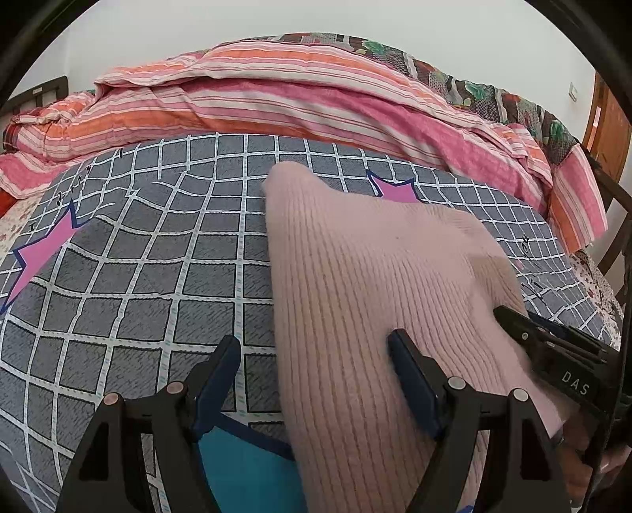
Which is more close to camera, the pale pink ribbed knit garment seen at (375, 276) or the point seen at (245, 462)? The point seen at (245, 462).
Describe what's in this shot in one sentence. A wrist-camera view of black gripper jaws over a bed with a grey checked cover, a pale pink ribbed knit item lying on it and striped bedding bunched up behind.
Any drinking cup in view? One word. No
Find the depth of the point at (464, 338). 11.5 cm.
What distance separates the grey checked bedspread seen at (138, 257) from the camera? 16.4 cm.
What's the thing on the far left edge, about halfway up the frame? It's a pink star with a dark blue border on the bedcover.
